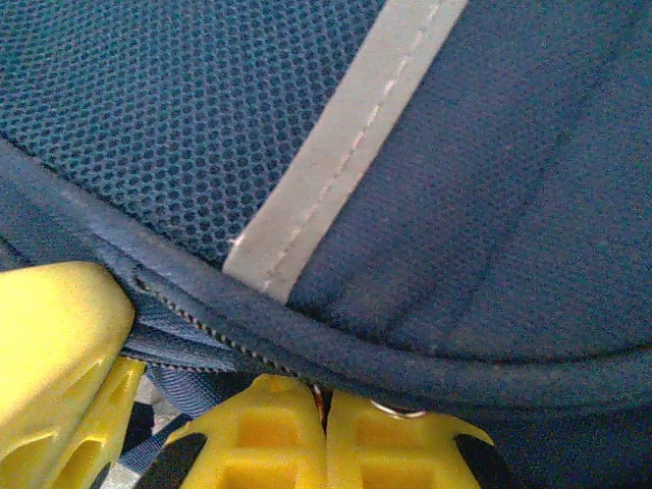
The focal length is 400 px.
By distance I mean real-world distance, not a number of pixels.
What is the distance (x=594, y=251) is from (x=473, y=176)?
0.029 metres

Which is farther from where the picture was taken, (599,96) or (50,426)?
(599,96)

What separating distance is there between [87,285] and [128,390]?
24mm

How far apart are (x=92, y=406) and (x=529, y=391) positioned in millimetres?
78

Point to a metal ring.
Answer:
[399, 411]

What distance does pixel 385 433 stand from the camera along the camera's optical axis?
70 mm

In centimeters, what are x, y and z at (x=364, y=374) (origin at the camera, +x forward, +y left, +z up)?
(6.9, -0.6, -2.3)

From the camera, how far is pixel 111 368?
0.237ft

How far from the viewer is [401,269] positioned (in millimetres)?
76

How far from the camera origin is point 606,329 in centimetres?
7.8

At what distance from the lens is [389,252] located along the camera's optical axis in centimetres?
7.6

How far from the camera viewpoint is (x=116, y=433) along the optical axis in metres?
0.080

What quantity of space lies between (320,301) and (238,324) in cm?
1.5

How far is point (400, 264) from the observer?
7.6 cm

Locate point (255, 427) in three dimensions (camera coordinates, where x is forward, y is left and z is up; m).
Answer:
(0.071, 0.013, -0.033)

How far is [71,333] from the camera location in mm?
64
